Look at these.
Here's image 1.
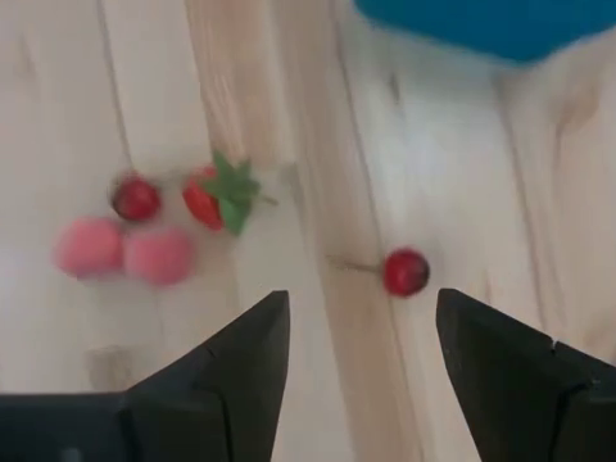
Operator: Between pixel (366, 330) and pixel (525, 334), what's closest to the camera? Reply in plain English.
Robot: The nearer one is pixel (525, 334).
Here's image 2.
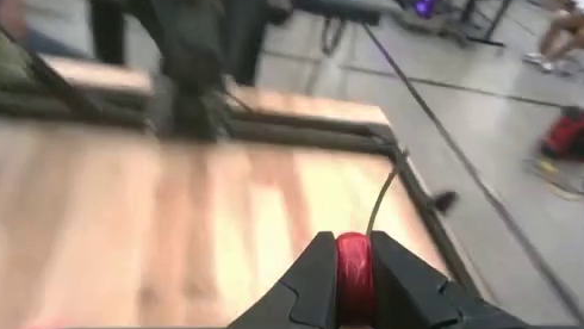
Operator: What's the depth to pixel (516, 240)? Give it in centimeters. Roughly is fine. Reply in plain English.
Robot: 208 centimetres.
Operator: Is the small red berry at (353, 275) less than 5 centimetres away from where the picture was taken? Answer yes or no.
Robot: No.
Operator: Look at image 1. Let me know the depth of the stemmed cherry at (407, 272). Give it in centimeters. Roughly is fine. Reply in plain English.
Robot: I'd estimate 20 centimetres.
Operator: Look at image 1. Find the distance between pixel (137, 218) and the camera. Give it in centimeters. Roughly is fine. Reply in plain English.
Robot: Roughly 21 centimetres from the viewpoint.
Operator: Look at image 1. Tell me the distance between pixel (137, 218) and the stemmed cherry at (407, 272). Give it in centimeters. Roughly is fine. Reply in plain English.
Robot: It comes to 14 centimetres.
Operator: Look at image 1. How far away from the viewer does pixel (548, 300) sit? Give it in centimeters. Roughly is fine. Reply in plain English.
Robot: I'd estimate 21 centimetres.
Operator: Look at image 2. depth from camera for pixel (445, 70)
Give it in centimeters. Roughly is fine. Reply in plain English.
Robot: Roughly 388 centimetres.
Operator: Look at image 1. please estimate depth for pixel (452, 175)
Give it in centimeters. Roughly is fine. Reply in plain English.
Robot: Approximately 22 centimetres.
